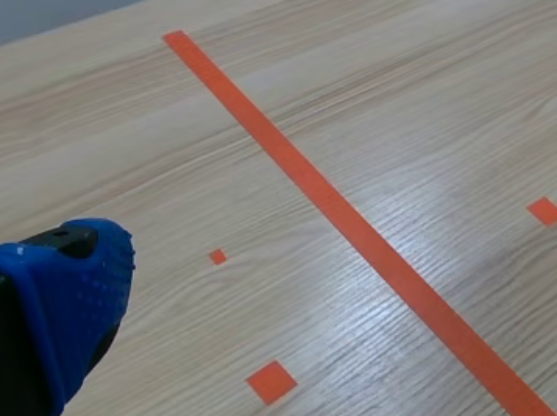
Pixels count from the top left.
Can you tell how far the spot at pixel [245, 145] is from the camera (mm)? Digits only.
445
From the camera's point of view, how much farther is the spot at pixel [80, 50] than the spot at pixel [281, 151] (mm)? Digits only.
84
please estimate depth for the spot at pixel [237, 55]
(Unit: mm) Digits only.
517
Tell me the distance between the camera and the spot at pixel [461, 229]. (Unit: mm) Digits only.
389
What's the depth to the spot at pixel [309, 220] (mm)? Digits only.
398
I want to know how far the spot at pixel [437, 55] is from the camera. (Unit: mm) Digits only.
513
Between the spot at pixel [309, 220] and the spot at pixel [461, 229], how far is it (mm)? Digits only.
98
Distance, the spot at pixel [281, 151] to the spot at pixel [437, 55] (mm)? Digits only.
176
